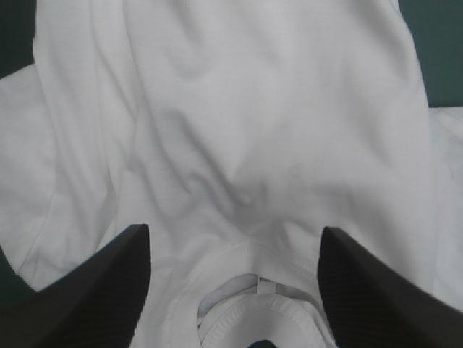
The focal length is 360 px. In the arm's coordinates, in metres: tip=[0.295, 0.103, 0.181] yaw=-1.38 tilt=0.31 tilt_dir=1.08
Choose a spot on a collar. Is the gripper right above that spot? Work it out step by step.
Collar: at (253, 291)
Spot straight below the gripper: (270, 187)
Gap right in the picture ~ -0.009 m
Gap up in the picture ~ -0.073 m
Picture right, in the arm's axes = (cos(yaw), sin(yaw)) = (cos(-1.38), sin(-1.38)) = (0.190, -0.982)
Picture up, in the arm's axes = (-sin(yaw), cos(yaw)) = (0.982, 0.190)
Move = gap right * picture right + gap up * picture up = -0.009 * (0.190, -0.982) + (-0.073) * (0.982, 0.190) = (-0.073, -0.005) m
Target = tip + move = (0.295, 0.103) + (-0.073, -0.005) = (0.222, 0.098) m
Distance to move = sqrt((-0.073)**2 + (-0.005)**2) = 0.073 m
Lined up (within 0.02 m)? 0.073 >= 0.02, so no
